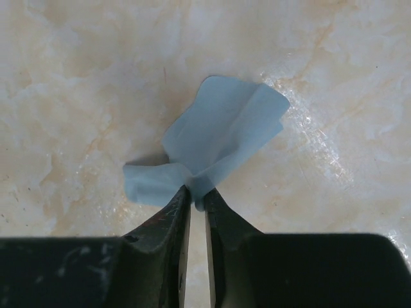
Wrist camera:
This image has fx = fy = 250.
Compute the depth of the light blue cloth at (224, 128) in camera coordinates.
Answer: 0.159m
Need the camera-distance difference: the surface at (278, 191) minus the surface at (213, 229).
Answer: 0.081m
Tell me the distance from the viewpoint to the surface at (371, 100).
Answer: 0.148m
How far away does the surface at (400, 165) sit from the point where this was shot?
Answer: 0.155m
